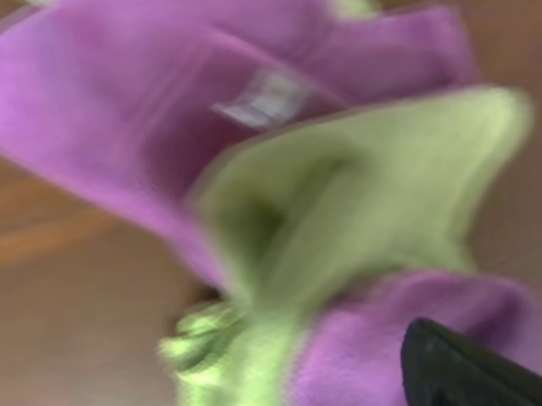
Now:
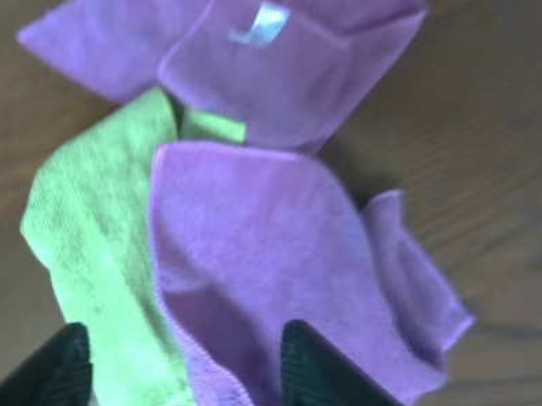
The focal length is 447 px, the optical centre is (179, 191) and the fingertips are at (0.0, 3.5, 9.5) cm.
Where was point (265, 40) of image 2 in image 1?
[266, 116]
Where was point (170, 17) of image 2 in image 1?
[137, 69]
